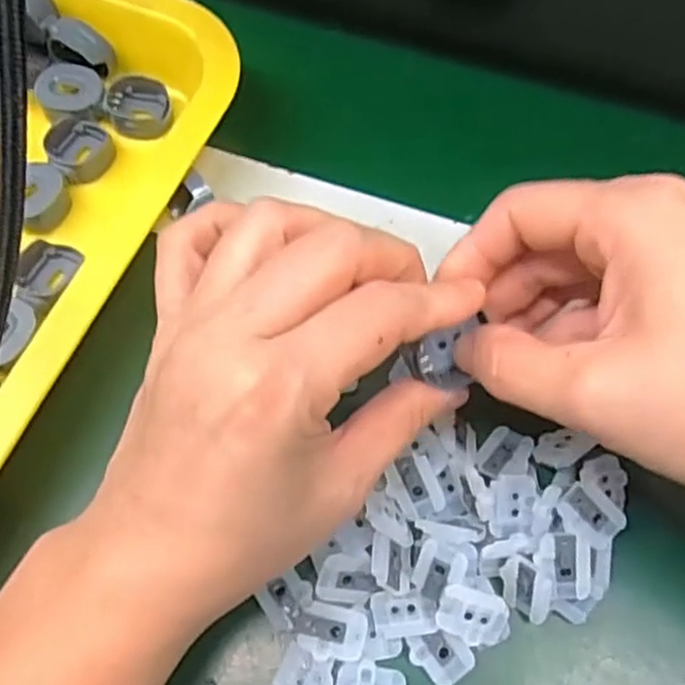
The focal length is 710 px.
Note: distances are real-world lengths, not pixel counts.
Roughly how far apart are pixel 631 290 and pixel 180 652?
0.153 m

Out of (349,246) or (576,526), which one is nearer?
(349,246)

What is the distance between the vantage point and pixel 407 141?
0.353 metres

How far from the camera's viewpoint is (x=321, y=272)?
0.180m

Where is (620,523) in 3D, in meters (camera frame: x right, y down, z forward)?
(0.092, 0.060, 0.235)

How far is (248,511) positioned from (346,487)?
3.0 cm

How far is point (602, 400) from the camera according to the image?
0.169 m

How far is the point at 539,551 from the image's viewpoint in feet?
0.751

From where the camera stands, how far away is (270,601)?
0.234 meters

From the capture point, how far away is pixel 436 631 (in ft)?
0.740

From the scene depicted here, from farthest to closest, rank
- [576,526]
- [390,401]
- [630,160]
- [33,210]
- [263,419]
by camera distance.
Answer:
[630,160] > [33,210] > [576,526] > [390,401] > [263,419]

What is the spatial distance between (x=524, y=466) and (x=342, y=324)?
0.347 ft

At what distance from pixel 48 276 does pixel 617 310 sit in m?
0.215

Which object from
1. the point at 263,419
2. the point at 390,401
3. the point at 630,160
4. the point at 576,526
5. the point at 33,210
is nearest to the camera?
the point at 263,419

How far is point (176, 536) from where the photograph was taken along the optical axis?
0.180 metres

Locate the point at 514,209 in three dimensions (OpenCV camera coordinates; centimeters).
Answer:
(4.8, -3.7, 19.6)

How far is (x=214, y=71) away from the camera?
29.1 centimetres

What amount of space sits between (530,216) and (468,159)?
0.168m

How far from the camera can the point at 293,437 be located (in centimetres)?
17.2

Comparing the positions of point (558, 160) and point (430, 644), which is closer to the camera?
point (430, 644)

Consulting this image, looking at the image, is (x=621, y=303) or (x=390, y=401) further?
(x=390, y=401)

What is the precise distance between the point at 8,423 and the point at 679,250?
0.661 feet

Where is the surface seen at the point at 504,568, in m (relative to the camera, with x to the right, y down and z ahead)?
(0.054, 0.075, 0.233)
